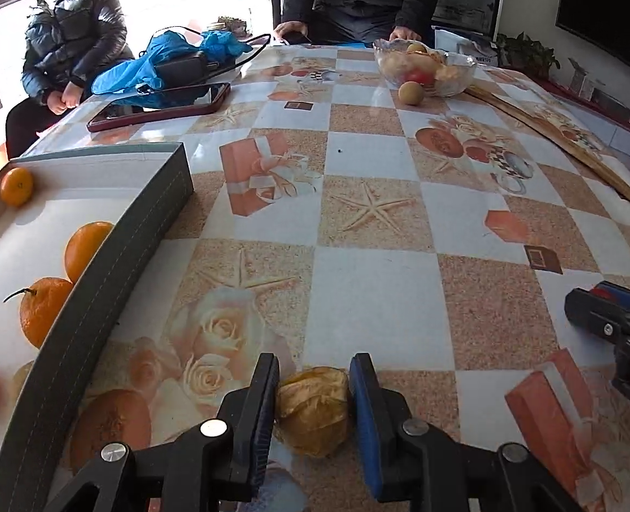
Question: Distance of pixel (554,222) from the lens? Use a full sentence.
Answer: Pixel (554,222) appears at a camera distance of 19.3 cm.

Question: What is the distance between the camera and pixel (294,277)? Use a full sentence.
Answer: Judging by eye, pixel (294,277) is 15.7 cm from the camera.

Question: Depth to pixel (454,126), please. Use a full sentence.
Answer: The distance from the camera to pixel (454,126) is 28.3 cm.

